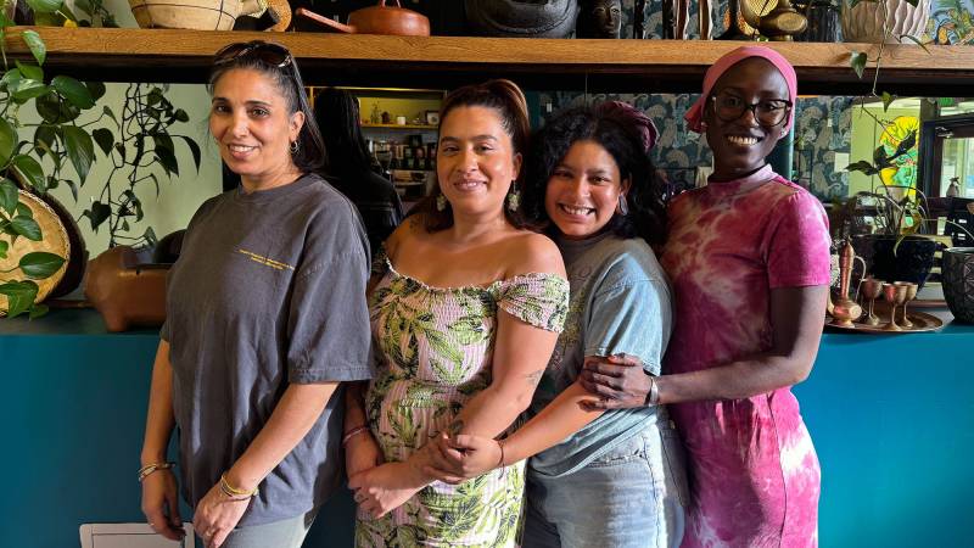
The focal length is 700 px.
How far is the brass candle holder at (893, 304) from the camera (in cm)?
165.9
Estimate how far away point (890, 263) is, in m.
1.823
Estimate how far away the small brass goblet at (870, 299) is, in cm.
168.9
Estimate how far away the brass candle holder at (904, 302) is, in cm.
165.2
